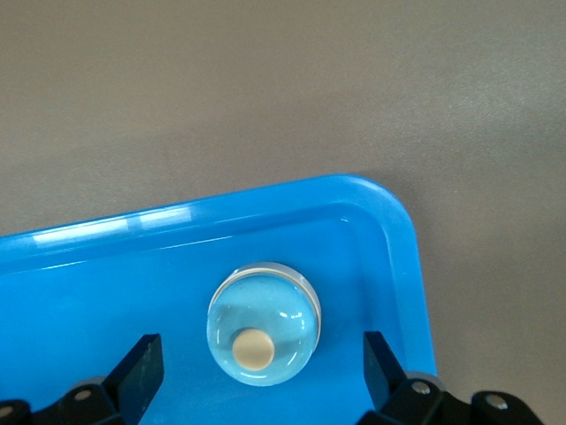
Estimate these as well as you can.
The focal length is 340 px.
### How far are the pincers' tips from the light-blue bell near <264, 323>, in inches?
Roughly 0.3 in.

